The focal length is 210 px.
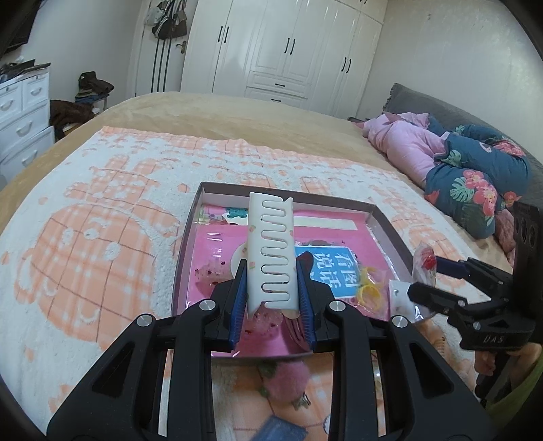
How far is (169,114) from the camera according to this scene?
689mm

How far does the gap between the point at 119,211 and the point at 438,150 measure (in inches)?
40.80

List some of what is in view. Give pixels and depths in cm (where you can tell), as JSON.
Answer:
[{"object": "peach-and-white blanket", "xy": [102, 237], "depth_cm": 19.6}, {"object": "tray", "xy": [390, 227], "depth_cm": 31.1}, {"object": "bag", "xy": [368, 288], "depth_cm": 22.2}, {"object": "pink pompom", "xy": [288, 377], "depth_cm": 11.9}, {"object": "blue printed label", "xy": [333, 268], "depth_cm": 25.5}, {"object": "small blue box", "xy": [282, 431]}]

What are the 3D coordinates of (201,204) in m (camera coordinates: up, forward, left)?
(0.017, 0.286, 0.099)

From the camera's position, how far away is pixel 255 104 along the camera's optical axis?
115.1 centimetres

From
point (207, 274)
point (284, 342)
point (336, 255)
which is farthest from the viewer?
point (336, 255)

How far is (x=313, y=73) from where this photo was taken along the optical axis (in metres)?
2.147

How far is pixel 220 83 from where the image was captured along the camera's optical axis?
2060 mm

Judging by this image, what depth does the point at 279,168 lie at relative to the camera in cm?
44.1

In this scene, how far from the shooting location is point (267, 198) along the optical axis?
0.413ft

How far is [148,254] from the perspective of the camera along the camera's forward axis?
0.673 ft

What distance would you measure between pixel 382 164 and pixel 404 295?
712mm

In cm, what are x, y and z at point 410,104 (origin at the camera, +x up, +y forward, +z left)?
(104.7, 143.5, -130.4)

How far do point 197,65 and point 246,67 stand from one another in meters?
0.589

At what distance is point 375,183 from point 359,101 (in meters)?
2.627

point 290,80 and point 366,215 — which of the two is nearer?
point 366,215

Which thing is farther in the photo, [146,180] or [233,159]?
[233,159]

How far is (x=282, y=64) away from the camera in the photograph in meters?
2.039
